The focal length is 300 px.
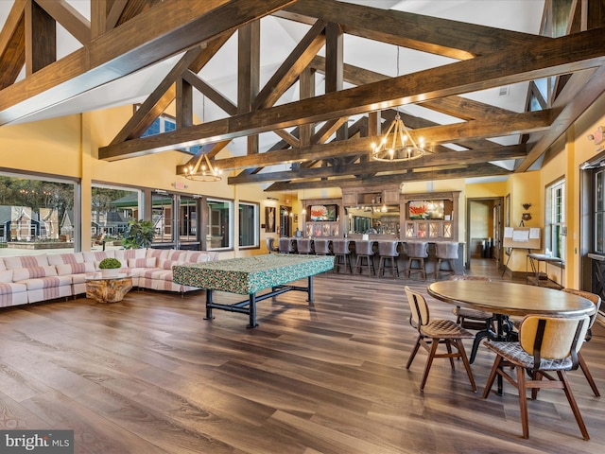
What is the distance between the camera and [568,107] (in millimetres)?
3754

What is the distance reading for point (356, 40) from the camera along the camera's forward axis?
5.25 metres

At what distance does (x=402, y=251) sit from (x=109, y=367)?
24.6 ft

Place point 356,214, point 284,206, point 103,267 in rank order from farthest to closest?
point 284,206
point 356,214
point 103,267

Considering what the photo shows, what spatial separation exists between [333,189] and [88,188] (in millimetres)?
7413

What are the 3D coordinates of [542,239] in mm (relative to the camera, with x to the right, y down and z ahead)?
(5968, 318, 7543)

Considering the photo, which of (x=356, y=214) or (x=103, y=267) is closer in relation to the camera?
(x=103, y=267)

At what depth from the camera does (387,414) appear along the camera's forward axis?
85.6 inches

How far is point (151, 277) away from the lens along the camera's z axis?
6.23 metres

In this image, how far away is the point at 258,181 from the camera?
9531 mm

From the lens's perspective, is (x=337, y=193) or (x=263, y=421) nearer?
(x=263, y=421)

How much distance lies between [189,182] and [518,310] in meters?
8.74

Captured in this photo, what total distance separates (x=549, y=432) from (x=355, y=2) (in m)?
4.92

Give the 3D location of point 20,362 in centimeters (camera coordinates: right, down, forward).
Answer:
(-277, 133, 298)

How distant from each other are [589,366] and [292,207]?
1158cm

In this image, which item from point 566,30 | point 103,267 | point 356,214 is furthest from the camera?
point 356,214

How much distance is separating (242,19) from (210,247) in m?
8.56

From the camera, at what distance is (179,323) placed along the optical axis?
4.20m

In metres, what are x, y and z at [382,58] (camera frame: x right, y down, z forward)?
(1.48, -3.12, 5.61)

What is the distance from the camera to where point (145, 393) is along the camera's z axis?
2430 mm

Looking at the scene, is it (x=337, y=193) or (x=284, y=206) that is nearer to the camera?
(x=337, y=193)

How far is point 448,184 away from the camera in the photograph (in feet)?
30.3

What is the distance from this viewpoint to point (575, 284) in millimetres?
4809
